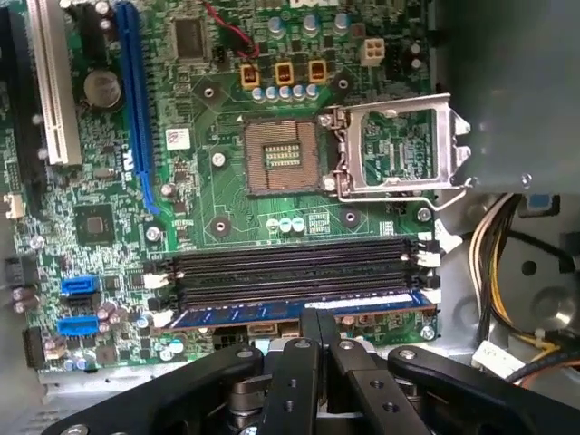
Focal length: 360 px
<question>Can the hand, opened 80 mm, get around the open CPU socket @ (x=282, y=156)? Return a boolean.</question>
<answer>true</answer>
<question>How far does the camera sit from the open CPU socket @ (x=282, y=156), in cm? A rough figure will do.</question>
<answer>The open CPU socket @ (x=282, y=156) lies at roughly 20 cm from the camera.</answer>
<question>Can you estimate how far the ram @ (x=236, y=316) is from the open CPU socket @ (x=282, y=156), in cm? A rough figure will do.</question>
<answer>Taking depth into account, the open CPU socket @ (x=282, y=156) and the ram @ (x=236, y=316) are 9 cm apart.</answer>
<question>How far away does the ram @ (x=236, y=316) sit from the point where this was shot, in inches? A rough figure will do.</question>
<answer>The distance between the lens and the ram @ (x=236, y=316) is 7 in.</answer>
